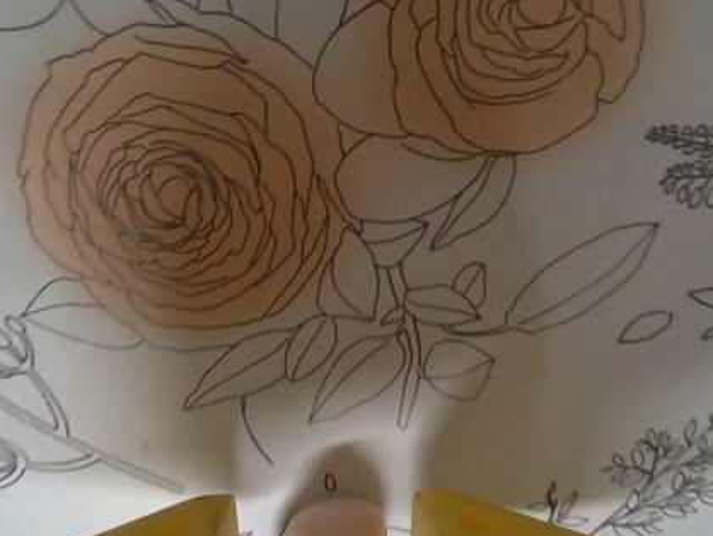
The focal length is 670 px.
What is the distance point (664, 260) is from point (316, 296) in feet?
0.137

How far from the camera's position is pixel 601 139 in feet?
0.244

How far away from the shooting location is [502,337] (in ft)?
0.280

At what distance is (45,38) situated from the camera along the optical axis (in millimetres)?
71

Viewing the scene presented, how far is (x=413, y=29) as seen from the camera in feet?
0.229

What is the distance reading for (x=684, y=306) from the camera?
8.3cm

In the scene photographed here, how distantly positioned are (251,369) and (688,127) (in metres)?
0.059

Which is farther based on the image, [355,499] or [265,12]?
[355,499]

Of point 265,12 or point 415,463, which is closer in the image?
point 265,12

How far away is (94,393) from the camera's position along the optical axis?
0.090m

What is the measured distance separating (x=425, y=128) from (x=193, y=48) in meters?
0.027

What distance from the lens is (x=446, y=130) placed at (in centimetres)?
7.4

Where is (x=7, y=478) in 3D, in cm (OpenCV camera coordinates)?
(-5.3, 3.2, 9.8)

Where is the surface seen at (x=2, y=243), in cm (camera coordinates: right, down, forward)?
(-4.5, -0.3, 8.1)

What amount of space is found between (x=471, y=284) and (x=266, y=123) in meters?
0.031

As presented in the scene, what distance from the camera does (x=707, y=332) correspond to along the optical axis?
8.4 centimetres

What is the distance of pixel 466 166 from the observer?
0.076m

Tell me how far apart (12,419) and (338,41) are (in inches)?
2.74

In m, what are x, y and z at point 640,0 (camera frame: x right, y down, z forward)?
(0.029, -0.027, 0.068)

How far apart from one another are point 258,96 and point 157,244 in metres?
0.022
